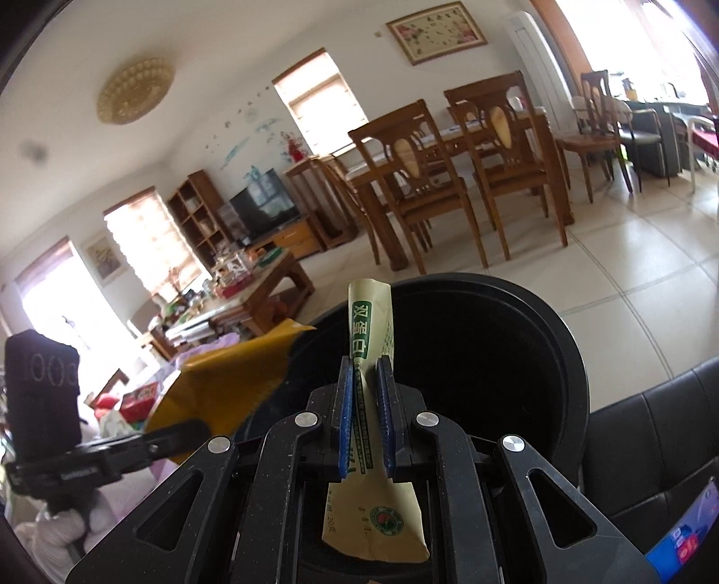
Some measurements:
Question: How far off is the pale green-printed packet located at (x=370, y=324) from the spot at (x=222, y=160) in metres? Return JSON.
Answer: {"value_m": 4.4}

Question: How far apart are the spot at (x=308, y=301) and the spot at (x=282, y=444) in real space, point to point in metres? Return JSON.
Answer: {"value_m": 2.3}

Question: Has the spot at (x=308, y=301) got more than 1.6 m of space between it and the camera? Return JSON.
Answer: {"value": true}

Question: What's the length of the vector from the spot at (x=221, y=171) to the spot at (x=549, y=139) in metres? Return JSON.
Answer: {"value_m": 4.1}

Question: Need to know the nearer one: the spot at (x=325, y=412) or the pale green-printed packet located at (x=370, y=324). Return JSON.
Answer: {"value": "spot at (x=325, y=412)"}

